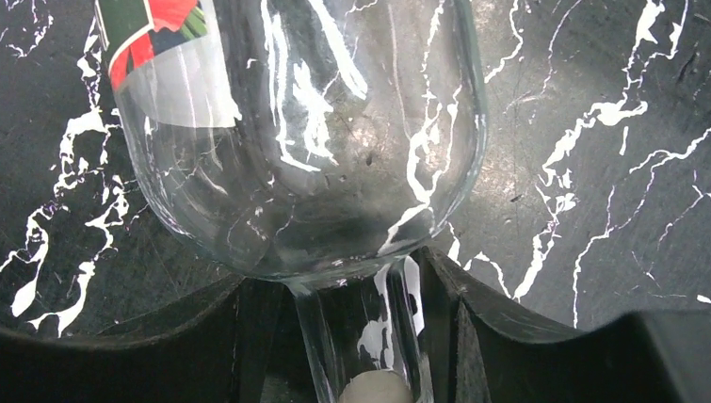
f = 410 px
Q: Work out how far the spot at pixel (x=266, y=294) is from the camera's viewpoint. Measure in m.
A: Looks like 0.126 m.
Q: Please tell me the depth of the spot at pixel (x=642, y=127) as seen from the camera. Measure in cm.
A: Roughly 15.9 cm from the viewpoint.
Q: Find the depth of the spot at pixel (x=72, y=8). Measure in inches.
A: I'd say 6.2 in.
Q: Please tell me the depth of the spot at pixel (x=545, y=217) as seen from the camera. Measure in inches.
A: Roughly 6.3 in from the viewpoint.
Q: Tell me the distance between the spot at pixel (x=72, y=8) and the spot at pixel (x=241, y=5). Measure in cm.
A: The distance is about 12.1 cm.
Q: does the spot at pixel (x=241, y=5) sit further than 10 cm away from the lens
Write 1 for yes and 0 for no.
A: 0
